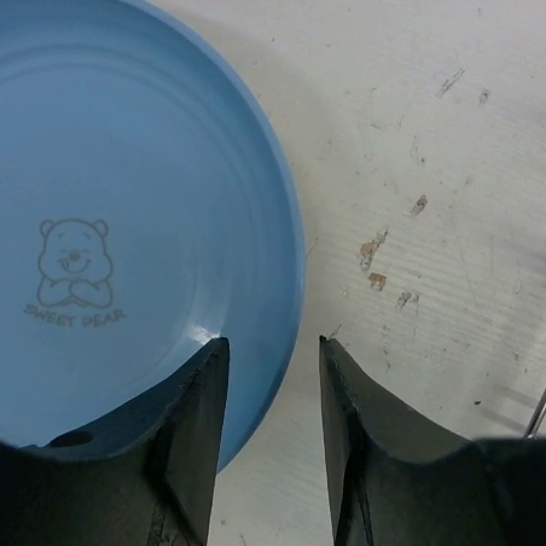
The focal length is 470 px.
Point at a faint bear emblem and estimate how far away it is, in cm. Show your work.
Pixel: (75, 262)
Endpoints: (74, 219), (74, 303)
Apparent size = 303 − 219 = 84 px
Actual size ≈ 3.8 cm
Distance from the camera = focal length × actual size ÷ apparent size = 470 × 3.8 ÷ 84 = 21.3 cm
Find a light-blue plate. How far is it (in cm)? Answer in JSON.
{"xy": [102, 211], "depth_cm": 20.8}
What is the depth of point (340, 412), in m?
0.096
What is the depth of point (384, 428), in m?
0.082
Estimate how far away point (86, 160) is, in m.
0.208
